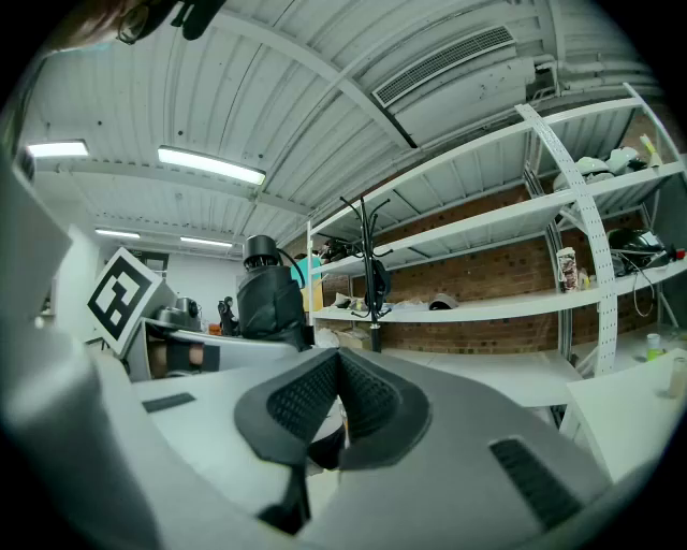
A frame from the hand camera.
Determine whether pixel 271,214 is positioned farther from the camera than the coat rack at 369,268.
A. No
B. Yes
B.
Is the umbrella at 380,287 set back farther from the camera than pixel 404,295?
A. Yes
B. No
B.
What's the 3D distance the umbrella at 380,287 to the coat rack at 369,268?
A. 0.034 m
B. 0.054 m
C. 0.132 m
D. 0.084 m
C.
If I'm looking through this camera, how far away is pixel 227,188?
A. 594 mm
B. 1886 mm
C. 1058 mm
B.
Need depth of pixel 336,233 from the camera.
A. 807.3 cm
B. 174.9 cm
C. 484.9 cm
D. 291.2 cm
B.
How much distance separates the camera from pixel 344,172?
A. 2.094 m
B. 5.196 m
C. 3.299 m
A.
